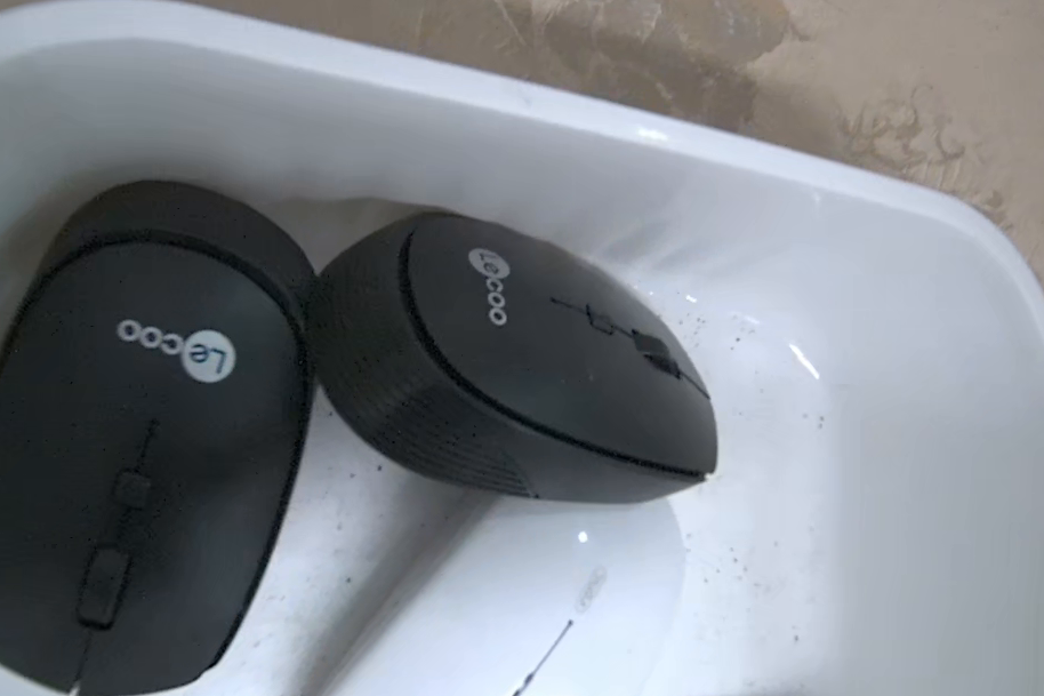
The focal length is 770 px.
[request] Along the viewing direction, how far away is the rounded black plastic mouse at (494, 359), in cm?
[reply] approximately 14.8 centimeters
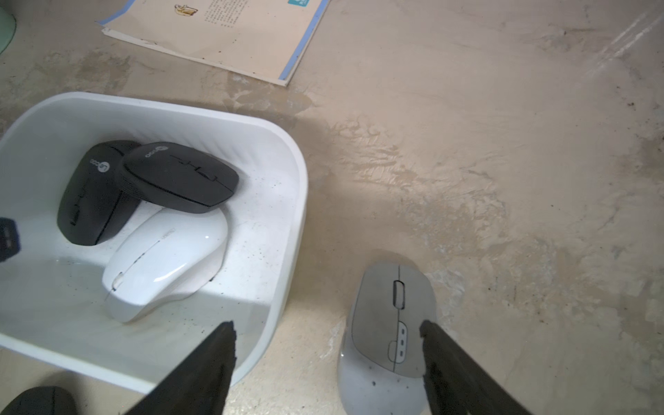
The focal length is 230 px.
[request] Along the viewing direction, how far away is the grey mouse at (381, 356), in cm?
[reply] approximately 14.7 centimeters
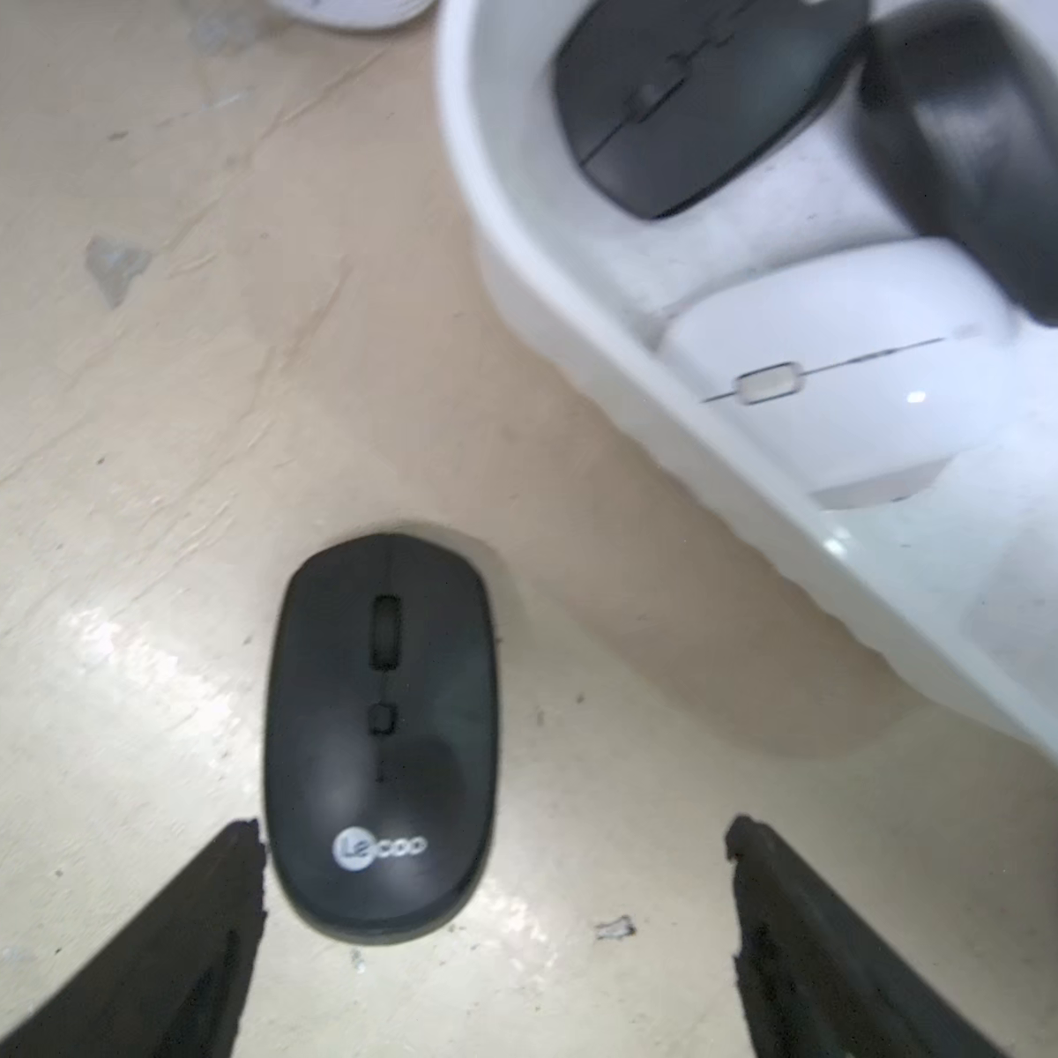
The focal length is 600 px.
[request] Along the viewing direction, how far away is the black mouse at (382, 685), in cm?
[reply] approximately 14.6 centimeters
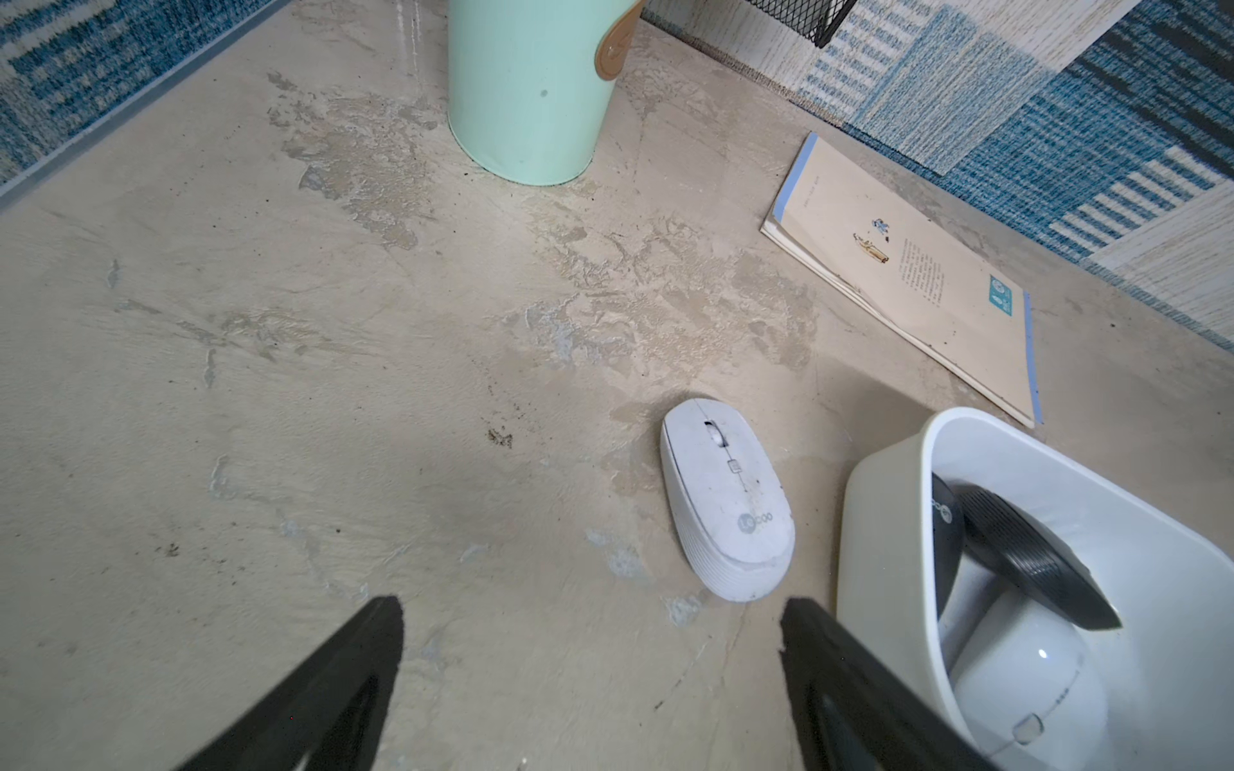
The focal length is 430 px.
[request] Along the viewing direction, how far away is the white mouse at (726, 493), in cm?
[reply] approximately 21.1 centimeters
